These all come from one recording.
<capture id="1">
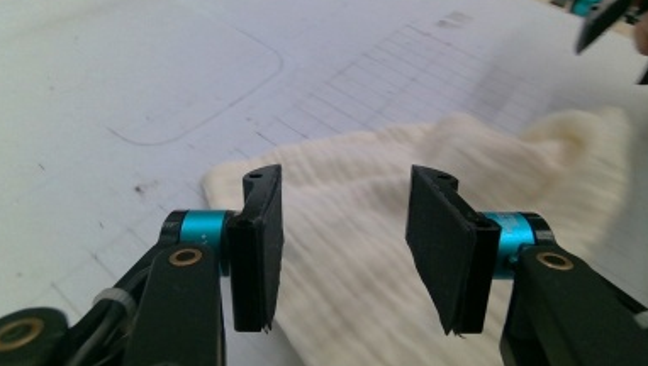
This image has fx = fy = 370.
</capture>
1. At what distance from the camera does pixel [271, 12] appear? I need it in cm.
36.4 cm
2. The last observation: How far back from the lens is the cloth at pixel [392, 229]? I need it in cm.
21.2 cm
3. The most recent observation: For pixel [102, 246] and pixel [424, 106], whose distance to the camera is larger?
pixel [424, 106]
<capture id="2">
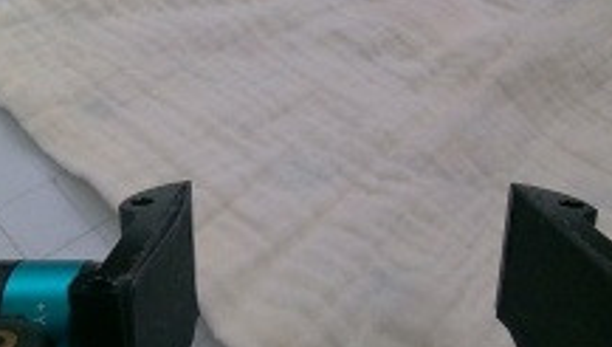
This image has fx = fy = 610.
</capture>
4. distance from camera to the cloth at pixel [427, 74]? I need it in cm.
23.7 cm
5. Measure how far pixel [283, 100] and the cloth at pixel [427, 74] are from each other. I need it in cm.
5.9 cm
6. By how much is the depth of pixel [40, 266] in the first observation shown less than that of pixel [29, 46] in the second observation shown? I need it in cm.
6.0 cm
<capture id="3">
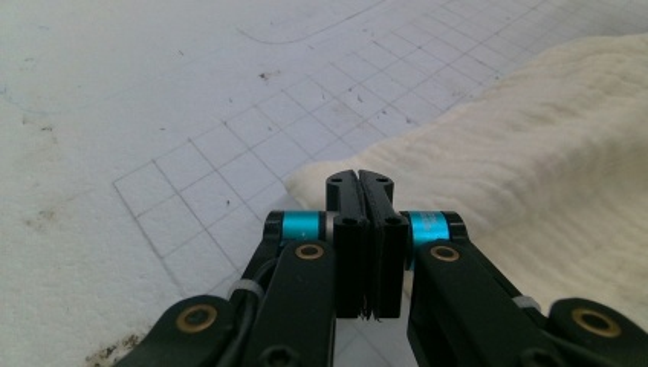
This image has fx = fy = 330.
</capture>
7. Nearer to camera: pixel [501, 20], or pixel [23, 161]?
pixel [23, 161]
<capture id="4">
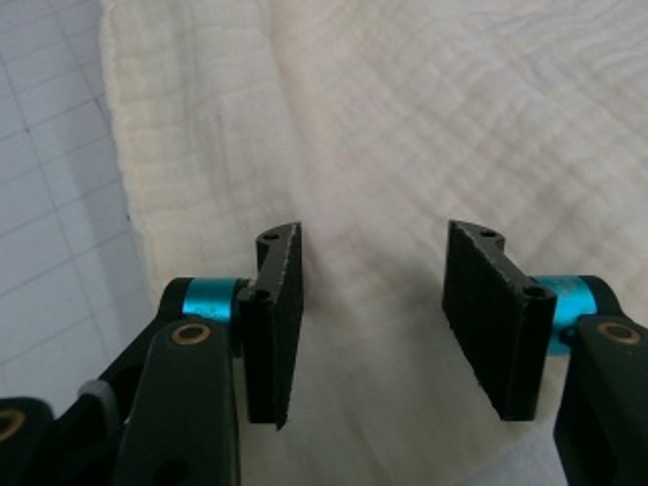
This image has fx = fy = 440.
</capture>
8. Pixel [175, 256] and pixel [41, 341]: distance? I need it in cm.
5.9 cm
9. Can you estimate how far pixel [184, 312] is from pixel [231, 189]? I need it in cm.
8.6 cm
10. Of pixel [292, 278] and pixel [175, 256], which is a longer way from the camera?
pixel [175, 256]
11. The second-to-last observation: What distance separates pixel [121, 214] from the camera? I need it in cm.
14.0 cm
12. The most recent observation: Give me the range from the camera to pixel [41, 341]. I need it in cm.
15.6 cm
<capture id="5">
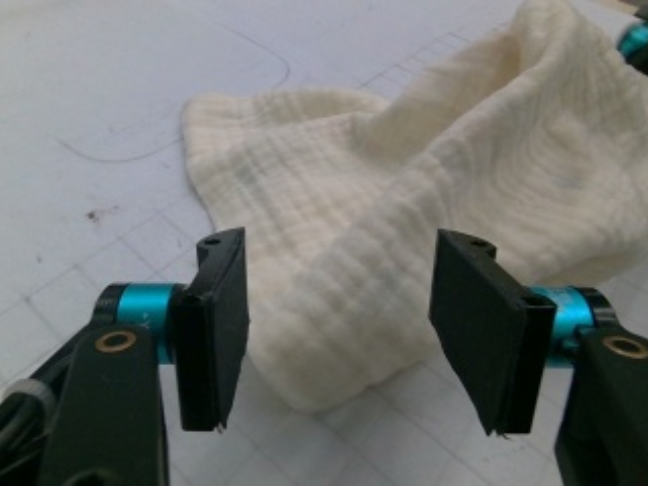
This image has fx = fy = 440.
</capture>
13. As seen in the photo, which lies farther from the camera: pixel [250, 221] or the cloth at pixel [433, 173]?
pixel [250, 221]
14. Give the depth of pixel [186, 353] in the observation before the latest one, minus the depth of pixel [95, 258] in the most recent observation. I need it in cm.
-9.9 cm
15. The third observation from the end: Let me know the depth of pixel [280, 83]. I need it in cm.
19.7 cm
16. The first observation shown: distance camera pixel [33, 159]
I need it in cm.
20.1 cm
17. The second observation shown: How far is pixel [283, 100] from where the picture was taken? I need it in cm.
21.8 cm
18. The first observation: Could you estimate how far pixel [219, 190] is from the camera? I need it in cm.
21.0 cm
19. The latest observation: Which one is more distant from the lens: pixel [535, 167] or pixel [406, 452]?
pixel [535, 167]
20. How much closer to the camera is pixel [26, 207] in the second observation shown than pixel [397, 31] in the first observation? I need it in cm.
20.6 cm
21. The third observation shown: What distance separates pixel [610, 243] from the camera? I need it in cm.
11.9 cm
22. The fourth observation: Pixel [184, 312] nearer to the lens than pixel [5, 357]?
yes
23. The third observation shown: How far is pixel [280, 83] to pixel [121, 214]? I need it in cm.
11.0 cm
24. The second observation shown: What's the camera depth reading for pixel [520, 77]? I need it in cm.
24.3 cm
